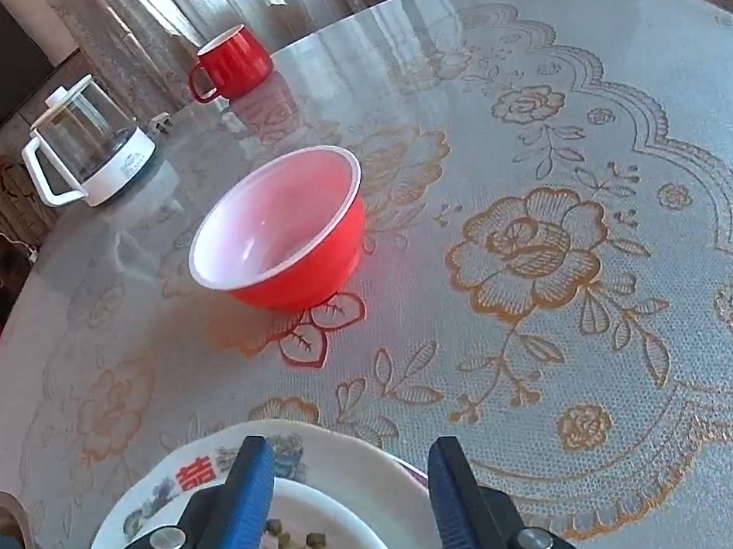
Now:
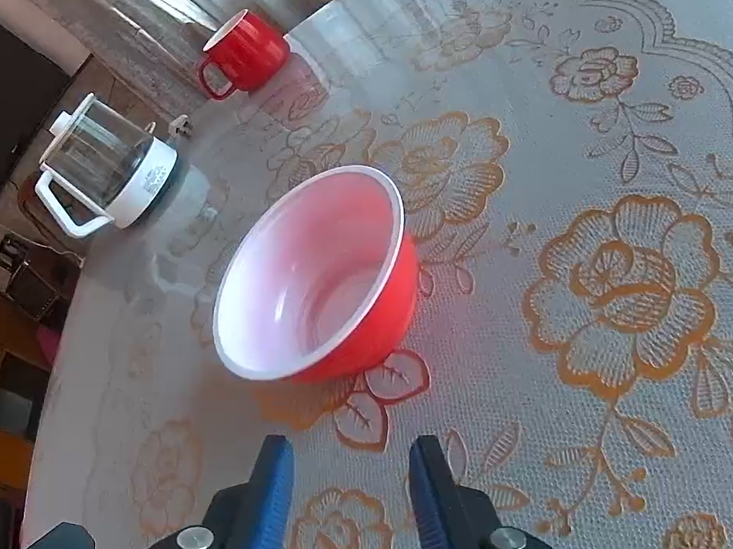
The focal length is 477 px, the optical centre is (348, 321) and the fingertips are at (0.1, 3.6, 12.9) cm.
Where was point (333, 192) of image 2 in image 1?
[305, 165]
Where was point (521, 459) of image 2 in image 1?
[437, 366]
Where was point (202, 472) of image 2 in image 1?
[152, 399]
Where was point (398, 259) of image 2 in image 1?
[350, 212]
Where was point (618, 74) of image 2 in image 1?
[547, 105]
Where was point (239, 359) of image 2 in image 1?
[210, 278]
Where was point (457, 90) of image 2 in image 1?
[415, 109]
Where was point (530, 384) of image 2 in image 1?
[448, 313]
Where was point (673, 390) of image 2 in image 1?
[563, 316]
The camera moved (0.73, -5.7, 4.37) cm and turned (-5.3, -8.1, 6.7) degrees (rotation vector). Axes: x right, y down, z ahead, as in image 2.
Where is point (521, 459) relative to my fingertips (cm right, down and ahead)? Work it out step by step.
Same point in image 1: (437, 366)
Lens distortion: too large to triangulate
Estimated depth ≈ 16.5 cm
Right of the camera ≈ 6.5 cm
Down from the camera ≈ 5.2 cm
Offset = (right, down, depth) - fingertips = (6.5, 5.2, 16.5) - (0.1, 3.6, 12.9) = (6.4, 1.6, 3.6) cm
Is that point where the fingertips would close? no
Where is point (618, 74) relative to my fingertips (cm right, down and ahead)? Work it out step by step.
Same point in image 1: (547, 105)
Lens distortion: too large to triangulate
Estimated depth ≈ 21.1 cm
Right of the camera ≈ 15.3 cm
Down from the camera ≈ -14.0 cm
Offset = (right, down, depth) - fingertips = (15.3, -14.0, 21.1) - (0.1, 3.6, 12.9) = (15.2, -17.6, 8.2) cm
Is that point where the fingertips would close? no
